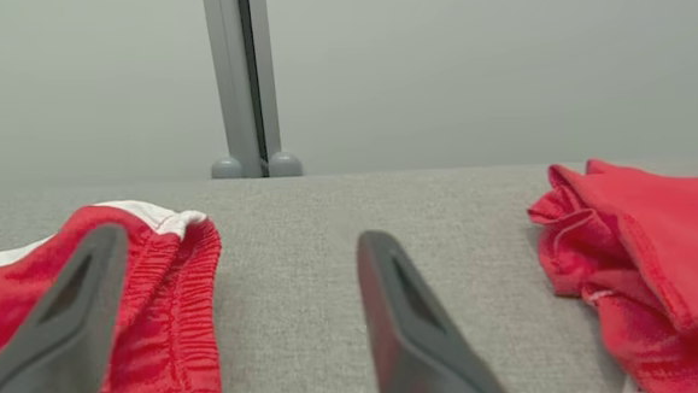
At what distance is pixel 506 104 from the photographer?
26.54 inches

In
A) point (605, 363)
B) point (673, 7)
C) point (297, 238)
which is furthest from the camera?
point (673, 7)

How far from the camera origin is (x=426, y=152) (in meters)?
0.702

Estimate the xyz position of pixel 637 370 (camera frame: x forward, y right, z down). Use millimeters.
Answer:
(218, 98, 60)

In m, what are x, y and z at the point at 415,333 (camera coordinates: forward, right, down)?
(0.085, 0.009, 0.019)

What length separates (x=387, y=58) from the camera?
2.131ft

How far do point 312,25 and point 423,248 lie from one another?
38.9 centimetres

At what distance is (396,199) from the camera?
1.208 feet

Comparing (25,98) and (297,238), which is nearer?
(297,238)

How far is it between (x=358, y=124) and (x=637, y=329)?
478 millimetres

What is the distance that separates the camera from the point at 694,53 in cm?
64.9

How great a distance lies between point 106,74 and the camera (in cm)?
64.9

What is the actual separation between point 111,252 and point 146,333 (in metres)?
0.138

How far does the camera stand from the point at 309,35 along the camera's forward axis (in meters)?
0.637

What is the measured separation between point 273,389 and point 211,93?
49.2cm

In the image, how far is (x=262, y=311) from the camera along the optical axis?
0.887 ft

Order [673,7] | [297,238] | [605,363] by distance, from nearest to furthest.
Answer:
1. [605,363]
2. [297,238]
3. [673,7]

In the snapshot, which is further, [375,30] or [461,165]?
[461,165]

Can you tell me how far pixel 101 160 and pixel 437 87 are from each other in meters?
0.408

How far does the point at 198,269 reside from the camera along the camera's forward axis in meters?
0.243

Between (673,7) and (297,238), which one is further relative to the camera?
(673,7)

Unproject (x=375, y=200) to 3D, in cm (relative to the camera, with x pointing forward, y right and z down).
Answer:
(36.9, 1.5, 0.2)

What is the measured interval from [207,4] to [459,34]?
0.867 ft
